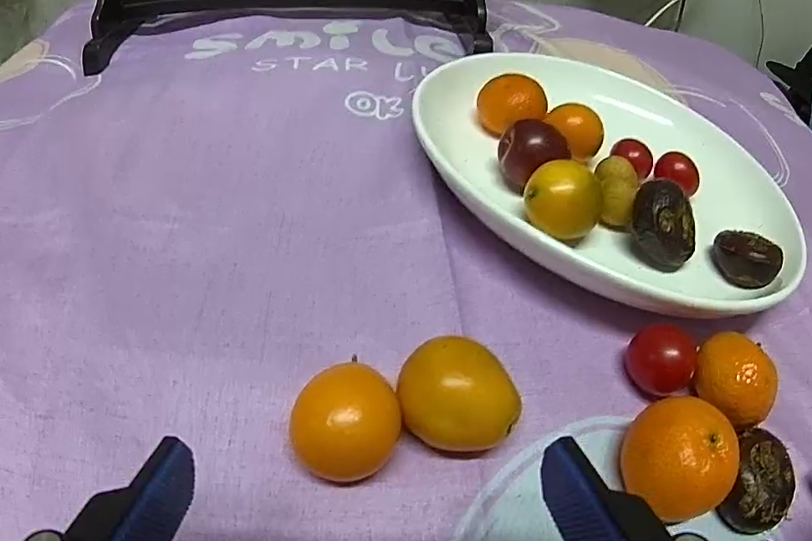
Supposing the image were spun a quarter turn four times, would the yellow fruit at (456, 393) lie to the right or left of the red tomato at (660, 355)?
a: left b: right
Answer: a
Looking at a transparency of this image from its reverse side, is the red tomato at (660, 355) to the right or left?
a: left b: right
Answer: a
